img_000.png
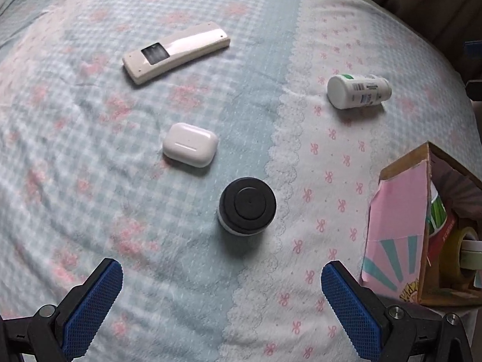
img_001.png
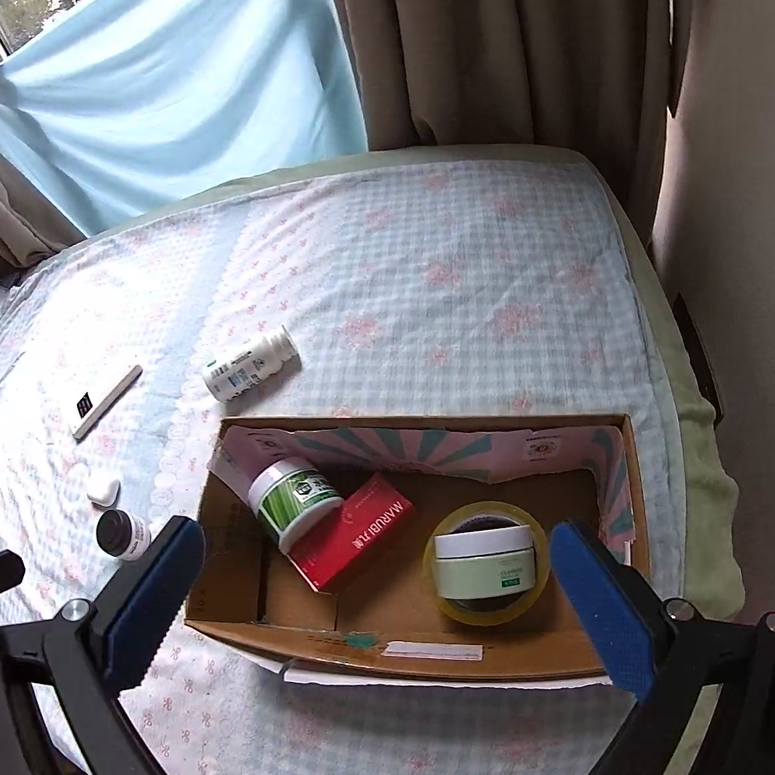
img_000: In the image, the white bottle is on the right.
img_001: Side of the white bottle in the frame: left.
